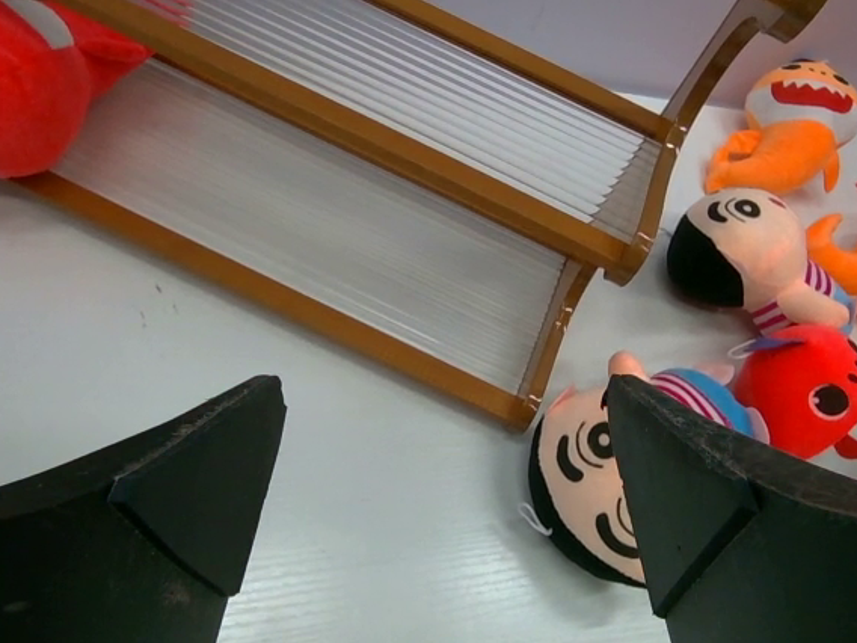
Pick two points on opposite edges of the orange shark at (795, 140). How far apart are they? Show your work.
True span ≈ 10.5 cm
Edge pixels: (747, 119), (838, 159)
Apparent span = √((838 − 747)² + (159 − 119)²) = 99 px
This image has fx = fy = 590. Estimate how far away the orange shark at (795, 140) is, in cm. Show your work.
Distance = focal length × true span ÷ apparent span = 590 × 10.5 ÷ 99 = 62.6 cm
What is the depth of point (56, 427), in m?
0.342
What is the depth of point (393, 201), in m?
0.498
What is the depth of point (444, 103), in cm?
36.9
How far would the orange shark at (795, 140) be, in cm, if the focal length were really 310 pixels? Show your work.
Distance = focal length × true span ÷ apparent span = 310 × 10.5 ÷ 99 = 32.9 cm
